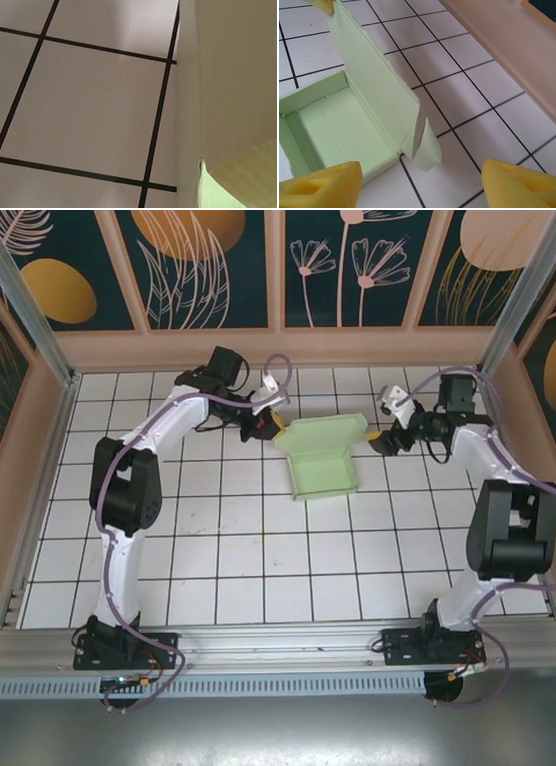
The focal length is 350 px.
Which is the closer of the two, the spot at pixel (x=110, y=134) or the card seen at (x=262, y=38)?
card seen at (x=262, y=38)

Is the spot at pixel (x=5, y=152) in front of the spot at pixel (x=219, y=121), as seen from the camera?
No

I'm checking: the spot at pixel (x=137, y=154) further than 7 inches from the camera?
Yes

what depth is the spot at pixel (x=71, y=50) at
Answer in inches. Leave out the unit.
11.0

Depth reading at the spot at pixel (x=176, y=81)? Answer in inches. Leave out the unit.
10.6

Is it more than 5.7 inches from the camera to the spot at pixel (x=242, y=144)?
No

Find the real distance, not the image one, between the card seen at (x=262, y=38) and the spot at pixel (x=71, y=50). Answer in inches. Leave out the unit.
8.9

